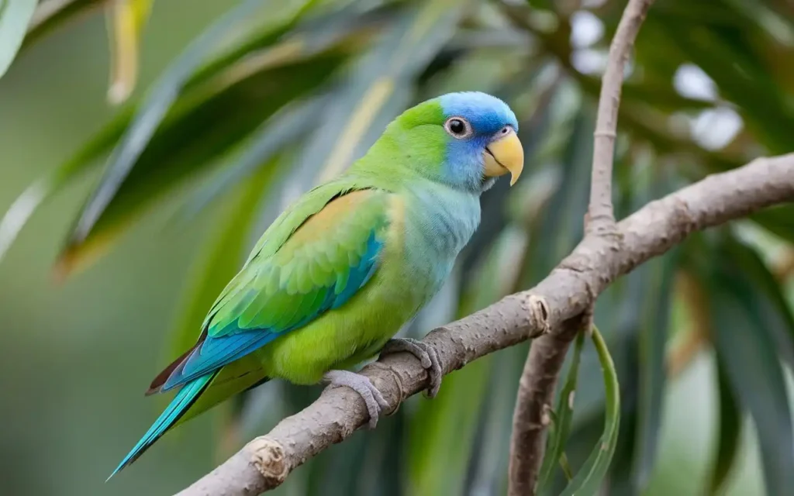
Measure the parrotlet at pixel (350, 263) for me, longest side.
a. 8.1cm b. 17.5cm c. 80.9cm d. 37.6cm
b. 17.5cm
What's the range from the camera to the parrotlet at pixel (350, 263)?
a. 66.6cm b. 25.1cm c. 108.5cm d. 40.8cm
d. 40.8cm
